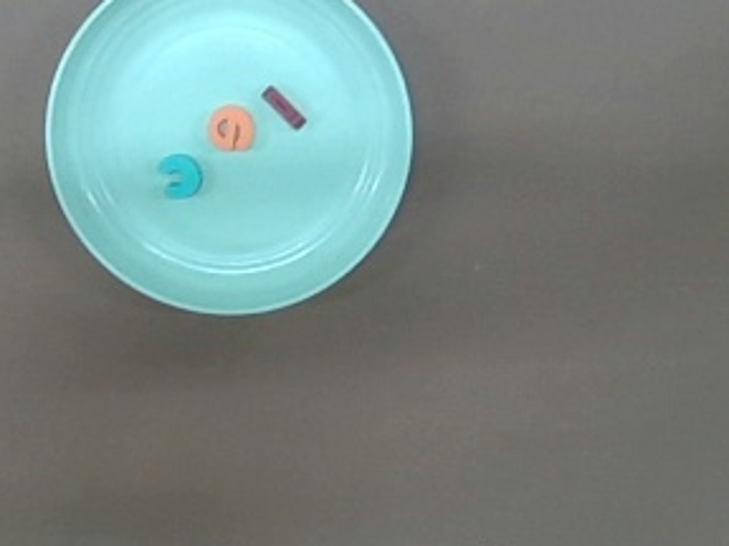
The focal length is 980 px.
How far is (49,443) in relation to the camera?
0.591 m

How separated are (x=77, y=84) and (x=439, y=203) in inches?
8.46

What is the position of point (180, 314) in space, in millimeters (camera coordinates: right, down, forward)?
(-109, 25, 575)

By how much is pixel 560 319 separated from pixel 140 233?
9.94 inches

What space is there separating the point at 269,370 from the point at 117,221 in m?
0.130

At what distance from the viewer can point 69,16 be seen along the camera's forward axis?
1.696 ft

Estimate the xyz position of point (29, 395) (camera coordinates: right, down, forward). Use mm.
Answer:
(-203, 75, 580)

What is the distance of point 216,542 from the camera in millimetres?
623

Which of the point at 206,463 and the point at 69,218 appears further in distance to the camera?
the point at 206,463

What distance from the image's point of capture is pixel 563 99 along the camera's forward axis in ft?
1.846

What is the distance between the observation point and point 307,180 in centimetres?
55.2

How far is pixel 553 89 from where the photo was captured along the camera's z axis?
0.560 metres

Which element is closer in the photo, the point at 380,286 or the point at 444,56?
the point at 444,56

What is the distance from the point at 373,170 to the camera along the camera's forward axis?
546 mm

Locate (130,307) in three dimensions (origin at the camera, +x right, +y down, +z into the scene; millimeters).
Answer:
(-139, 20, 571)

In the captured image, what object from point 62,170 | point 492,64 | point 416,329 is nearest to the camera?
point 62,170

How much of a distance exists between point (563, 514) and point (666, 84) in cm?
27.1

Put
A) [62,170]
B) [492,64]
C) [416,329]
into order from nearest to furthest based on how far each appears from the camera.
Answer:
[62,170] < [492,64] < [416,329]

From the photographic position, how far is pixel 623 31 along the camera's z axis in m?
0.555

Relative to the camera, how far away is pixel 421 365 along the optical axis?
602 mm

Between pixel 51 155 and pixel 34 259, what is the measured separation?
75mm

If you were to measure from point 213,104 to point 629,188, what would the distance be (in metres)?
0.242
